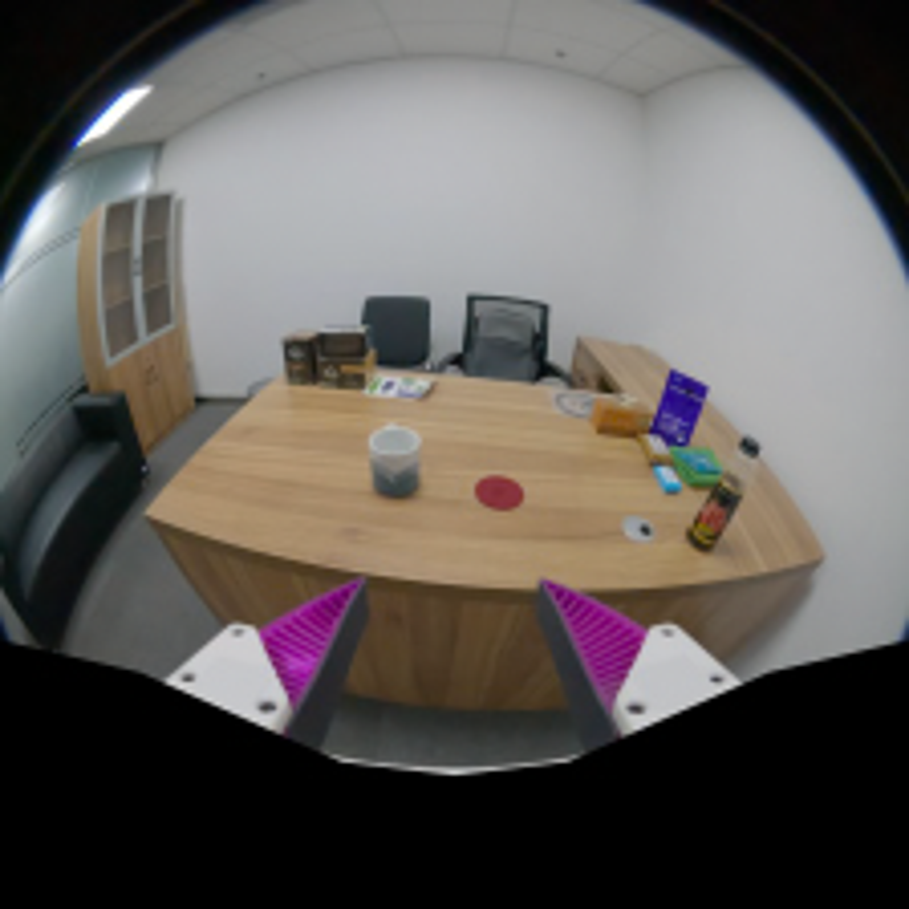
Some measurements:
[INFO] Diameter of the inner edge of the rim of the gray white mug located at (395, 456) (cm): 8.4
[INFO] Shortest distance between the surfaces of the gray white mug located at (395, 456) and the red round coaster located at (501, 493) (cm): 10.3
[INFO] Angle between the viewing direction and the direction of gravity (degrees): 55
